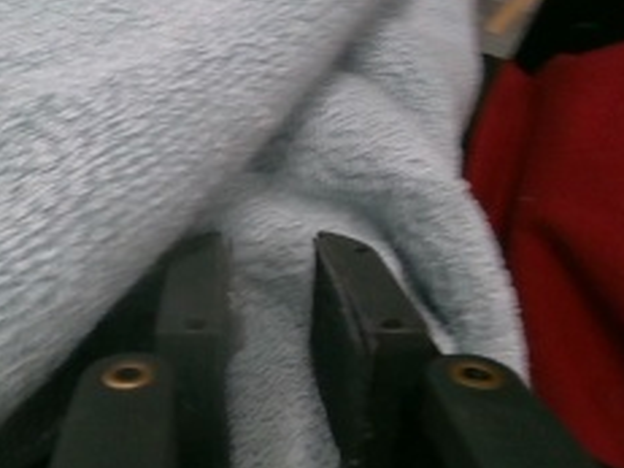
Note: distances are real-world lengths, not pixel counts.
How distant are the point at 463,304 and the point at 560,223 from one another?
0.342 feet

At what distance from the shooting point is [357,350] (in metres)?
0.079

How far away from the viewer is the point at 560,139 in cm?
24.4

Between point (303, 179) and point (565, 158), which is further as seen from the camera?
point (565, 158)

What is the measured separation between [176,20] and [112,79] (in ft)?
0.107

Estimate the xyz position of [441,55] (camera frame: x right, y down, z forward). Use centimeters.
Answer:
(3.7, -5.3, 18.4)

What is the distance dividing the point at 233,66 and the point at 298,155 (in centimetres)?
3.7

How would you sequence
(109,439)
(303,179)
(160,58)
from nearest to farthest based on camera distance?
(109,439) → (160,58) → (303,179)

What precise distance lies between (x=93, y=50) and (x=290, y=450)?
0.083 m

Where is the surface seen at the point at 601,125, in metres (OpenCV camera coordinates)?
(0.108, -0.041, 0.244)

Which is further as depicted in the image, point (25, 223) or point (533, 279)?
point (533, 279)

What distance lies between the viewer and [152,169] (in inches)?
3.57

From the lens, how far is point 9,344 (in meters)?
0.074

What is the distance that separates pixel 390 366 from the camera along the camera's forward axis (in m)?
0.075

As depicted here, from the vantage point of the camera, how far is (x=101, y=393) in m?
0.064

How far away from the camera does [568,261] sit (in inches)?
8.19

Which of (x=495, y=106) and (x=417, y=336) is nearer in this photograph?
(x=417, y=336)

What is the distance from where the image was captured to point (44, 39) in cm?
11.3

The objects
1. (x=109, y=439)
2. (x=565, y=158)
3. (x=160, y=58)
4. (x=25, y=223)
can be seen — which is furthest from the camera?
(x=565, y=158)

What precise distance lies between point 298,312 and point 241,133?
0.120ft

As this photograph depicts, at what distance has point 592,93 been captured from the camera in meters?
0.259

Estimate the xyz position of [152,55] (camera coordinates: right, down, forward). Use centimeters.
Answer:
(-3.0, -3.4, 10.8)

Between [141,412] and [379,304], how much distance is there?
37mm
